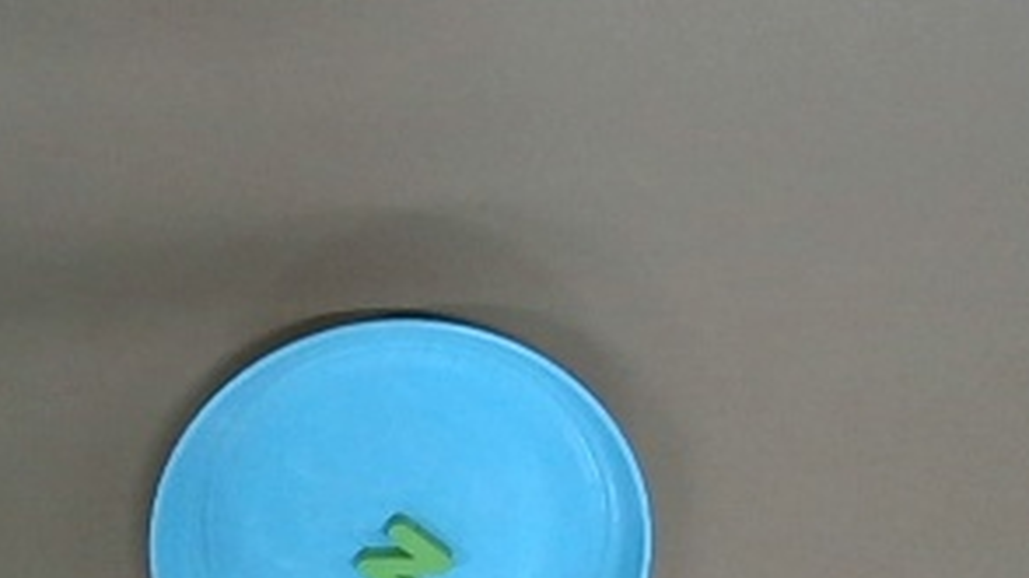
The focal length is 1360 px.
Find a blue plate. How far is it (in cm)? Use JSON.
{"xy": [400, 527], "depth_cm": 54.7}
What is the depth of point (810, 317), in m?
0.55
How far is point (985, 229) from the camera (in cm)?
54.2
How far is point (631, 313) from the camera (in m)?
0.54
